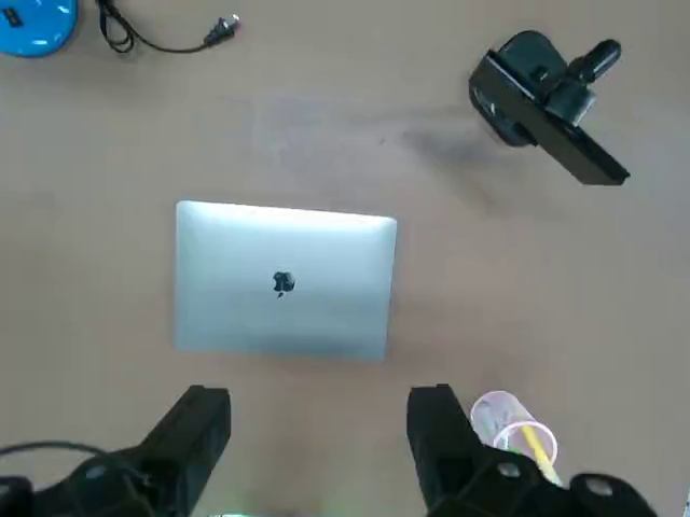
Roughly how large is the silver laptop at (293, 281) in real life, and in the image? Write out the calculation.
Physical size ≈ 30.5 cm
Endpoints: (175, 275), (391, 286)
Size in the image = √((391 − 175)² + (286 − 275)²) = 216 px
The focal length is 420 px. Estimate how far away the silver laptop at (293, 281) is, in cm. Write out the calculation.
Depth = focal length × physical size / size in the image = 420 × 30.5 / 216 = 59.3 cm
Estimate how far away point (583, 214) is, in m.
0.604
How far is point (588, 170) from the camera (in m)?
0.361
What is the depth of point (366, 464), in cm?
64.6
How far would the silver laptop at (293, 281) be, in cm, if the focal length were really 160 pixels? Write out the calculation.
Depth = focal length × physical size / size in the image = 160 × 30.5 / 216 = 22.6 cm
